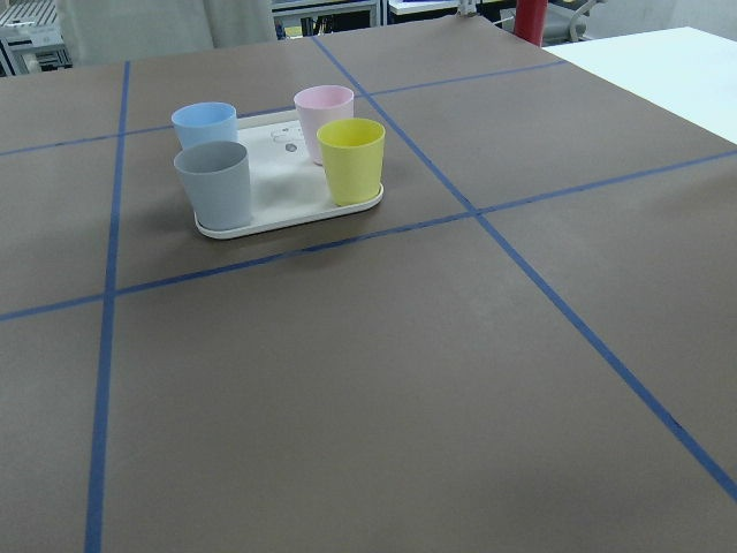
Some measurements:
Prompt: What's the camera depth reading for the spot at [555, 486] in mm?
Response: about 350 mm

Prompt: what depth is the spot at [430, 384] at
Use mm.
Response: about 421 mm

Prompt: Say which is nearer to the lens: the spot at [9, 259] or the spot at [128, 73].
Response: the spot at [9, 259]

